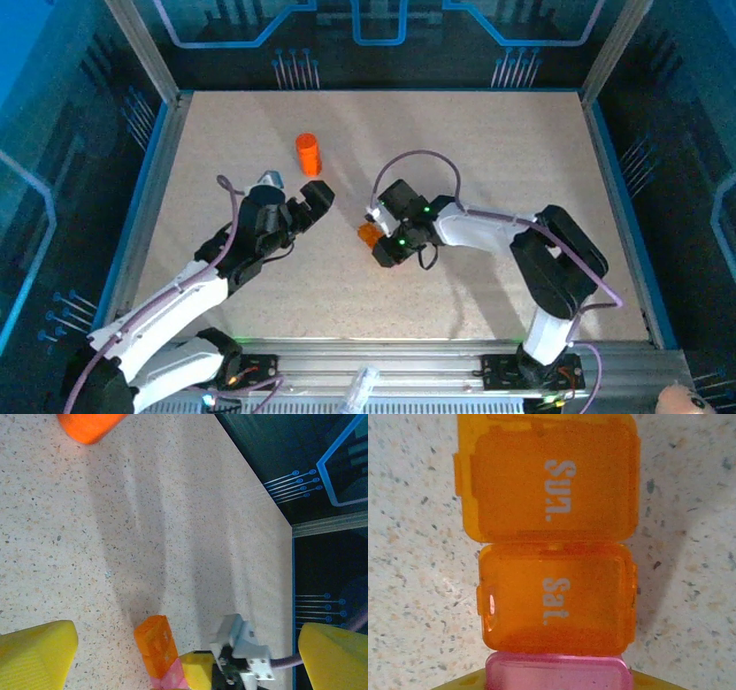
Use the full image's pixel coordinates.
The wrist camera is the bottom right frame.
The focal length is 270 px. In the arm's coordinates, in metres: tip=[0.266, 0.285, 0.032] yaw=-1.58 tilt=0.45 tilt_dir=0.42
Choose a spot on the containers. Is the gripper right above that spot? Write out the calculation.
Containers: pixel (558, 588)
Spot straight below the gripper: (559, 684)
Error right in the picture ≈ 0.005 m
Error up in the picture ≈ 0.034 m
Picture right, in the arm's axes = (cos(yaw), sin(yaw)) = (cos(-1.58), sin(-1.58)) = (-0.009, -1.000)
Picture up, in the arm's axes = (-sin(yaw), cos(yaw)) = (1.000, -0.009)
Move = error right × picture right + error up × picture up = 0.005 × (-0.009, -1.000) + 0.034 × (1.000, -0.009) = (0.034, -0.005) m
New position = tip + move = (0.266, 0.285) + (0.034, -0.005) = (0.300, 0.280) m
Distance to move = √(0.034² + (-0.005)²) = 0.034 m
Lined up (within 0.02 m)? 0.034 ≥ 0.02, so no
